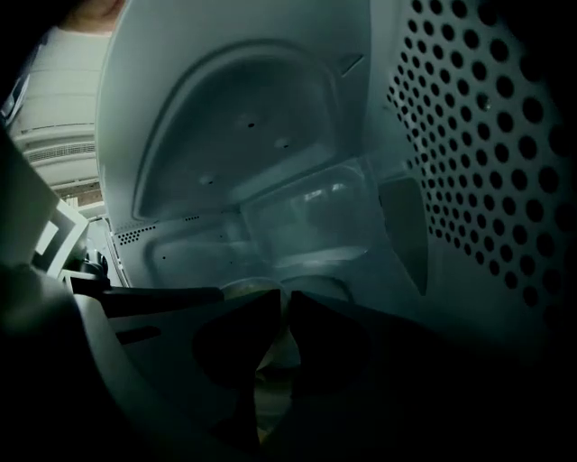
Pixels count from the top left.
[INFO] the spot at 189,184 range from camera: 148 mm
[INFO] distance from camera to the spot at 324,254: 275 mm
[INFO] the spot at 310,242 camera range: 287 mm
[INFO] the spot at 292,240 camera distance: 302 mm
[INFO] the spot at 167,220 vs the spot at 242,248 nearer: the spot at 167,220
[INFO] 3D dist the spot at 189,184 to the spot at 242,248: 201 mm
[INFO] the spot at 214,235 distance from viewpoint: 266 mm
